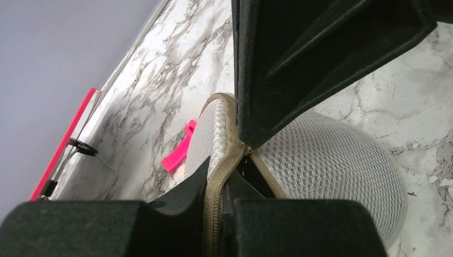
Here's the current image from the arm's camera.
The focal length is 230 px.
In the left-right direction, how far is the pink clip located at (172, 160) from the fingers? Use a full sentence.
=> Lining my fingers up with the pink clip located at (172, 160) takes a sideways move of 0.087 metres left.
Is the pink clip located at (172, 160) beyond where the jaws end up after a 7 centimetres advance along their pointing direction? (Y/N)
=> Y
